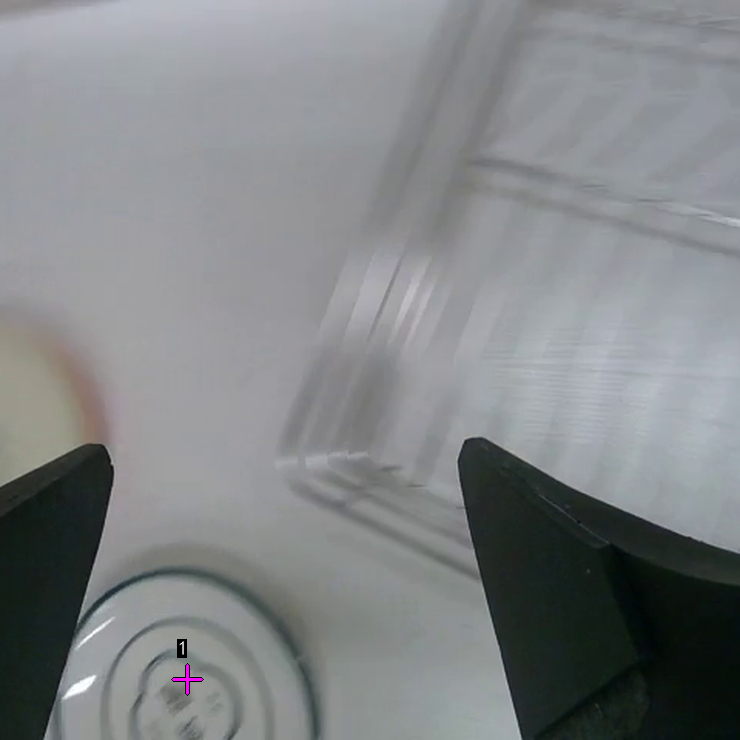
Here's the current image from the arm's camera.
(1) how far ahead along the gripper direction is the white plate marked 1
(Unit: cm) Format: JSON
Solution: {"result_cm": 1.7}
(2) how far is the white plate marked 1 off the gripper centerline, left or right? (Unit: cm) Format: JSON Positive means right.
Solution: {"right_cm": -6.9}
